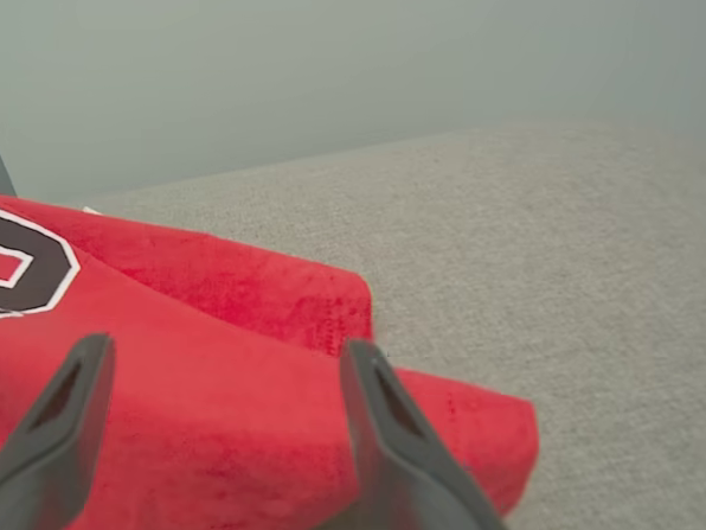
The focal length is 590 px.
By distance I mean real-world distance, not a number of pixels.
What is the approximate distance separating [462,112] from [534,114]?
3.25 inches

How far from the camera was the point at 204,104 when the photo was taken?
0.618 m

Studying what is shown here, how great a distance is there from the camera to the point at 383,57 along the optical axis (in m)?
0.640

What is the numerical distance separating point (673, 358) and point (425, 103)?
502mm

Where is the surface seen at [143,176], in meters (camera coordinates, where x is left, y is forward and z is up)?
(0.234, 0.638, 0.102)

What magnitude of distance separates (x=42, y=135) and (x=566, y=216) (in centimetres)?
52.8

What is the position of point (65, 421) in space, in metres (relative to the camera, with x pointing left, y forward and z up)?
(0.041, 0.076, -0.022)

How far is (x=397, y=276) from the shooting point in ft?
0.848

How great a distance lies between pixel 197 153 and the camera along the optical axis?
0.642 metres

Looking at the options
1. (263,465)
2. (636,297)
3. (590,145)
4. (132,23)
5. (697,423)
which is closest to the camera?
(263,465)

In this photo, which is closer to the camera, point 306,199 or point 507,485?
point 507,485

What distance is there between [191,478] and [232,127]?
557 millimetres

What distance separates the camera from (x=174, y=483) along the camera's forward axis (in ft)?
0.415

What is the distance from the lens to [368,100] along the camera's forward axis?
659 millimetres

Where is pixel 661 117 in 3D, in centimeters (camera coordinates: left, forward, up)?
(-34.1, 75.0, 16.3)

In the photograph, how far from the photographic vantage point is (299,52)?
2.020 ft

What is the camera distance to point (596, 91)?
2.348 feet

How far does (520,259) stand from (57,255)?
190 mm

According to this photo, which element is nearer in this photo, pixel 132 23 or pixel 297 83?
pixel 132 23

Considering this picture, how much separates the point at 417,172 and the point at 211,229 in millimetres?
126

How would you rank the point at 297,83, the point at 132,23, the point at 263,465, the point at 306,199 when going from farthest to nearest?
the point at 297,83 > the point at 132,23 > the point at 306,199 > the point at 263,465

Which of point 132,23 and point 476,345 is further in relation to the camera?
point 132,23

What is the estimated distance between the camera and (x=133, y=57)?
575 millimetres
